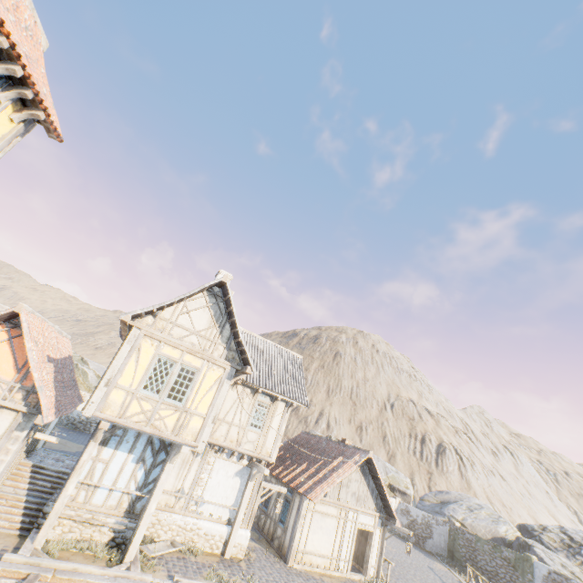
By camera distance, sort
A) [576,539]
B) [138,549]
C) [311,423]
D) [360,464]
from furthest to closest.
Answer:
1. [311,423]
2. [576,539]
3. [360,464]
4. [138,549]

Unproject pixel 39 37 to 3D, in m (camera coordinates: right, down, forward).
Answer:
(-6.93, -6.98, 8.02)

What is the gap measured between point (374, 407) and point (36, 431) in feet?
229

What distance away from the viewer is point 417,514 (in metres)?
30.5

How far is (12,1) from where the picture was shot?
658 cm

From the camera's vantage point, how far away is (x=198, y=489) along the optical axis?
43.5 feet

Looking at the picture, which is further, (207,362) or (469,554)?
(469,554)

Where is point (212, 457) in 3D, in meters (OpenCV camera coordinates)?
(-3.74, 7.90, 13.85)

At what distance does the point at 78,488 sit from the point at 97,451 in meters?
1.20

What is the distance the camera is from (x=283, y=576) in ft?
42.3

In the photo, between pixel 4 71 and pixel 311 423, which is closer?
pixel 4 71

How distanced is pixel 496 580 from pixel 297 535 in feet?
71.2

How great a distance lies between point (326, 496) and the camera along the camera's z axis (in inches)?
618

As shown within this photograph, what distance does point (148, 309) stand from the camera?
1003cm

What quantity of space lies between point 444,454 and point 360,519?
50.8 metres

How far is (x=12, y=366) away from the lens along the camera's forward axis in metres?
9.94

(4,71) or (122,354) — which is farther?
(122,354)

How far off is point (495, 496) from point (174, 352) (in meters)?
66.0

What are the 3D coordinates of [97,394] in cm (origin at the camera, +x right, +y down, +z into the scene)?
(-630, 335, 944)

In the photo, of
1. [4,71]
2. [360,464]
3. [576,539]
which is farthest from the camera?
[576,539]

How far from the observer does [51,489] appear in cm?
1083

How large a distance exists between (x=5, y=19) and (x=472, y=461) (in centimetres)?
7718

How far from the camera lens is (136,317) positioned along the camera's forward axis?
10375 mm
